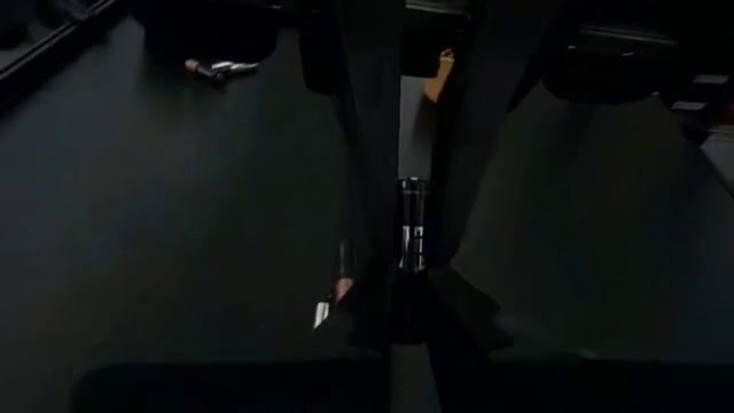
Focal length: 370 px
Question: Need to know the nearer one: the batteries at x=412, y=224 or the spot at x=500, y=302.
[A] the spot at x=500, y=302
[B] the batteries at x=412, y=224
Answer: B

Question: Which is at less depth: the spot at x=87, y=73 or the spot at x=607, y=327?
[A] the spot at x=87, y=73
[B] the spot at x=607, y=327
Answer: B

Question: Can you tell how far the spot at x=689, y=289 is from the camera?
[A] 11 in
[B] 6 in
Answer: A

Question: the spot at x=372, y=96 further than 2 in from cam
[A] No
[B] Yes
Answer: B

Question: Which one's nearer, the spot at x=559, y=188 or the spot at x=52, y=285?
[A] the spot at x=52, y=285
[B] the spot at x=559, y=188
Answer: A

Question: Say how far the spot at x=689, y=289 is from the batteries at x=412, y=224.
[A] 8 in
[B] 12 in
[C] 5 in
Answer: B

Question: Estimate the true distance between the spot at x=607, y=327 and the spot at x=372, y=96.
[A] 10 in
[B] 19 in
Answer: A

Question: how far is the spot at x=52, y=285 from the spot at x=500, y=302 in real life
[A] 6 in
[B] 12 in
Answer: B

